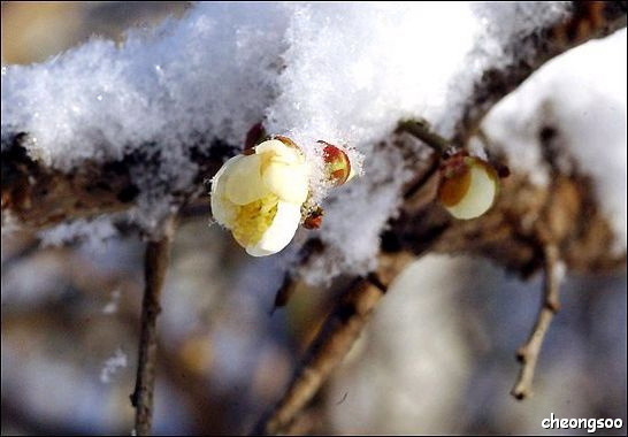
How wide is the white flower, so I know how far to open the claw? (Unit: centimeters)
1.3cm
